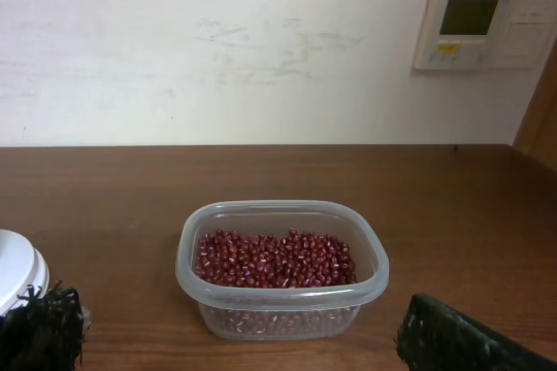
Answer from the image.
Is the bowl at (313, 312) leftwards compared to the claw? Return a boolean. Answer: false
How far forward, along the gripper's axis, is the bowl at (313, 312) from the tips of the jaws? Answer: 113 millimetres
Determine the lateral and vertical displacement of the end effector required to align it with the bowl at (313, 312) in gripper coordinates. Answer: right by 48 millimetres, then down by 117 millimetres
